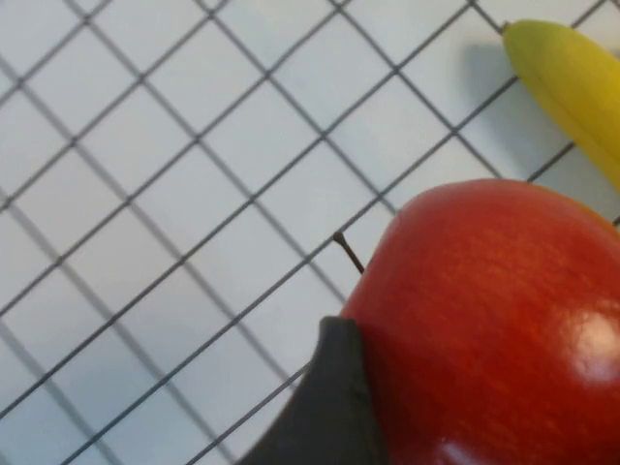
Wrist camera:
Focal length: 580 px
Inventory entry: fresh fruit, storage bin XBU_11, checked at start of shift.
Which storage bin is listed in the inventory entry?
The listed storage bin is XBU_11.
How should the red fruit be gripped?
Gently, to avoid bruising it
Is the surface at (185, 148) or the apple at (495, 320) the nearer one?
apple at (495, 320)
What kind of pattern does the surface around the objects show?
A grid of dark crossing lines
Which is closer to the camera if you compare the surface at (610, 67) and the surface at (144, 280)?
surface at (610, 67)
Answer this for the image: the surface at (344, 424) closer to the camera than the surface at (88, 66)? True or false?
True.
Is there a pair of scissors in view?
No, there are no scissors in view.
